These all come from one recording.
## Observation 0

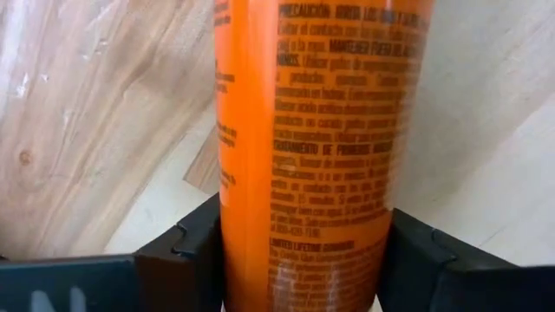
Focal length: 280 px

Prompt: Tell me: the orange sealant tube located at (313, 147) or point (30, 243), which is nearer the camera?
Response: The orange sealant tube located at (313, 147) is closer.

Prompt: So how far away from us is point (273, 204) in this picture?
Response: 2.4 in, roughly.

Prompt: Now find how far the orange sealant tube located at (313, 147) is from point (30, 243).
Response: Estimated: 5.1 in.

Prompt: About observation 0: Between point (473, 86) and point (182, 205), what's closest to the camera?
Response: Going with point (473, 86).

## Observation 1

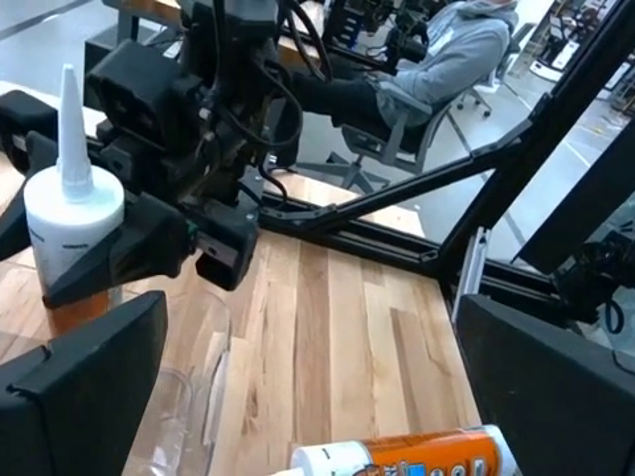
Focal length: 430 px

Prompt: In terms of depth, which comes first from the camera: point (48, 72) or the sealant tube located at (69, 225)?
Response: That would be the sealant tube located at (69, 225).

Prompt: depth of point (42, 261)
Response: Depth: 8.6 in.

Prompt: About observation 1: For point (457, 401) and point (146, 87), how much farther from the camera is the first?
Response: Close to 11.3 in.

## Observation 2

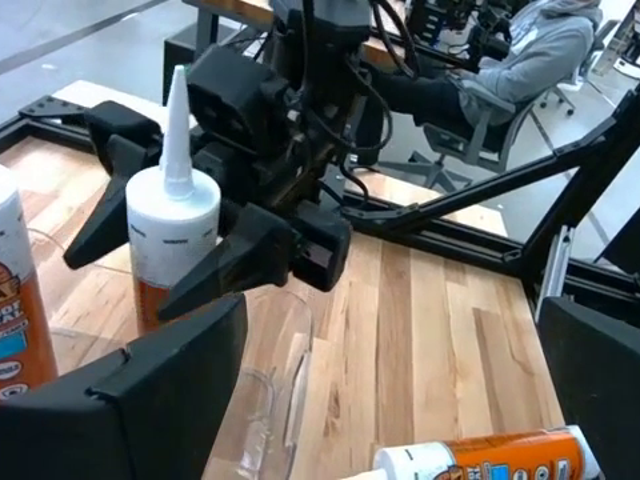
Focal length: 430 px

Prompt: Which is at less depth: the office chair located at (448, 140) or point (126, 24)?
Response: That would be the office chair located at (448, 140).

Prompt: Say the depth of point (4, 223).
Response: I'd say 8.7 in.

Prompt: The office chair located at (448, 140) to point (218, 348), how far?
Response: It comes to 87.1 in.

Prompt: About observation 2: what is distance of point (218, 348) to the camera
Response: 3.6 in.

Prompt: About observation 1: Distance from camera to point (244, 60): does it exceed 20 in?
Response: No.

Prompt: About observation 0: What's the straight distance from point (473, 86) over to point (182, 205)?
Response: Just about 4.0 in.

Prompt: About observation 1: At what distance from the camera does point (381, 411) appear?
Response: Close to 18.2 in.

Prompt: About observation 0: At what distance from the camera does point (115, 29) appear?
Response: It's roughly 3.3 in from the lens.

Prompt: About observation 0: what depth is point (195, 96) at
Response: I'd estimate 3.5 in.

